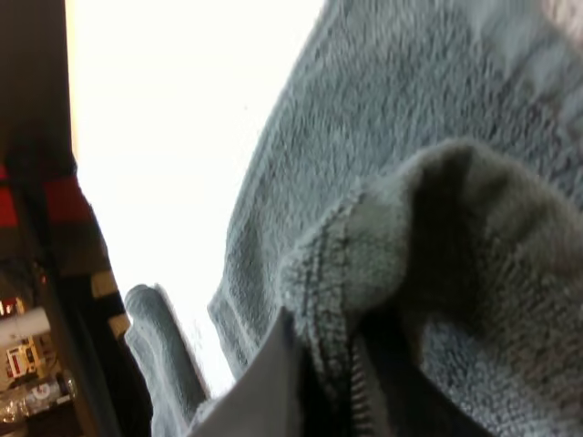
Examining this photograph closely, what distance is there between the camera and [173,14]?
0.259 m

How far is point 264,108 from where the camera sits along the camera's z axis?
21.2 centimetres

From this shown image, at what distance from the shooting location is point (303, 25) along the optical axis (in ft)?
0.580

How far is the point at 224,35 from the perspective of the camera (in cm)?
22.2

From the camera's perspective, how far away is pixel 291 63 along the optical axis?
19.0 cm
